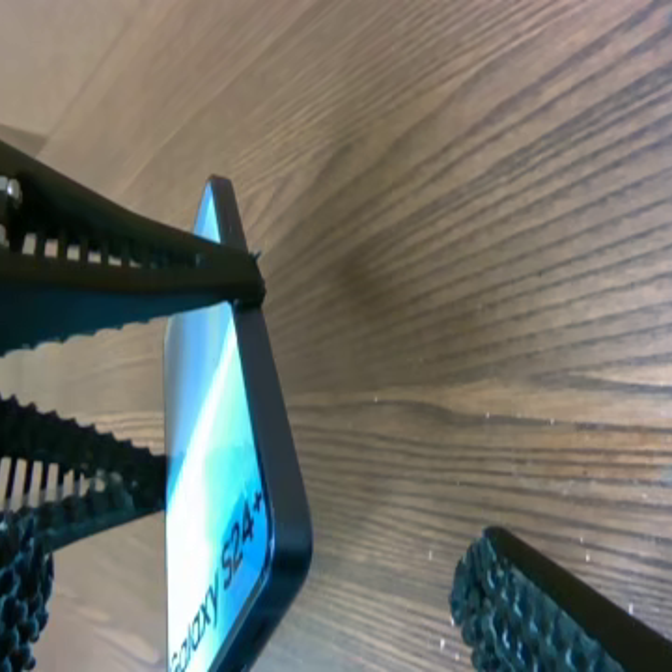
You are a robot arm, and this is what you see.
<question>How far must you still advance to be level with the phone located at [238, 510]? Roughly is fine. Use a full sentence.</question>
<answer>The forward offset of the phone located at [238, 510] from the gripper's fingertips along the gripper's pointing direction is 0.02 meters.</answer>
